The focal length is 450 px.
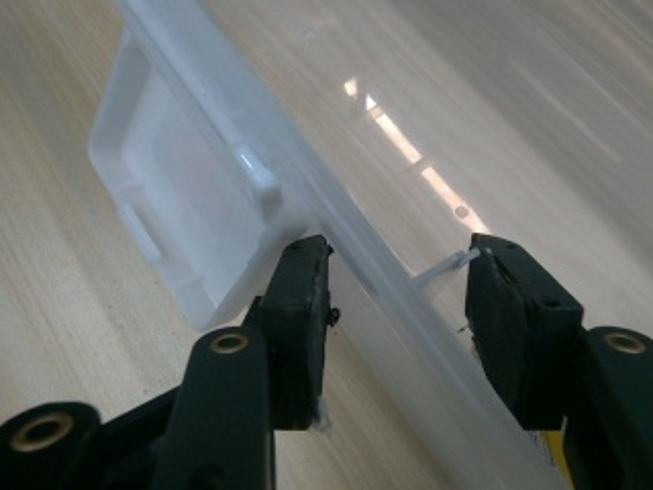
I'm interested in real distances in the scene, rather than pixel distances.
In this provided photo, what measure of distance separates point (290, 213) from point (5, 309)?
14.3 cm

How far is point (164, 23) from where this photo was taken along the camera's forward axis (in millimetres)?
89

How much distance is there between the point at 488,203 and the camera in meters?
0.189

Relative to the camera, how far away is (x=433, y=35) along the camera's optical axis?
22.3 centimetres

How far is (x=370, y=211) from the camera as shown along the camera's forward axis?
187mm

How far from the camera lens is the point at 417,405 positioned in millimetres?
159

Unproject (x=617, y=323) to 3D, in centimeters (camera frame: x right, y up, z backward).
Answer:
(11.8, -3.2, -17.0)

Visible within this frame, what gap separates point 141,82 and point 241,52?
0.363 ft

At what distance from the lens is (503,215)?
0.187m

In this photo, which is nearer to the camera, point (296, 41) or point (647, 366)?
point (647, 366)

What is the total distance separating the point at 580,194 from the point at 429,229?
0.073 meters

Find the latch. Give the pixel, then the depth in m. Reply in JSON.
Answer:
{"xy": [139, 233], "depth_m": 0.124}

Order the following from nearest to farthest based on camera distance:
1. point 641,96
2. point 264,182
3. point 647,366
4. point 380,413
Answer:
point 647,366 → point 264,182 → point 380,413 → point 641,96

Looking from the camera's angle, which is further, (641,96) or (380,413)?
(641,96)

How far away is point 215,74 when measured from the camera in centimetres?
8.4

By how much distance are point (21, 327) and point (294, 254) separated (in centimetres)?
13.6

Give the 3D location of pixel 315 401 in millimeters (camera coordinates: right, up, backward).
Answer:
(-2, -28, -79)

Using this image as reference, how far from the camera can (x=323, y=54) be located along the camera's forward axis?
0.714 feet
